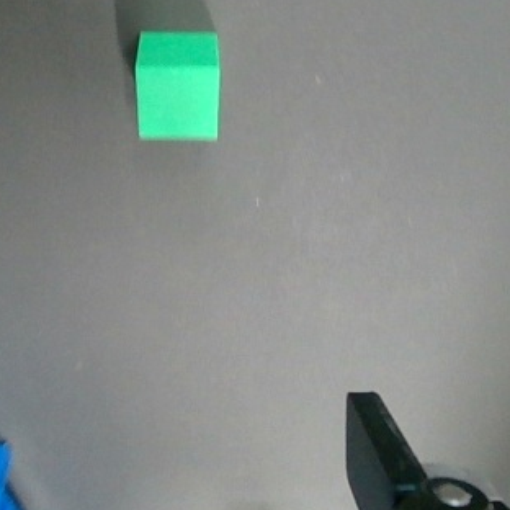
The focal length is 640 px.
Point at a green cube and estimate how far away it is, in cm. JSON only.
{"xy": [177, 62], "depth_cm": 26.4}
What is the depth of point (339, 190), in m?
0.343
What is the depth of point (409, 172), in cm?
33.7
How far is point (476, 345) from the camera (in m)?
0.430
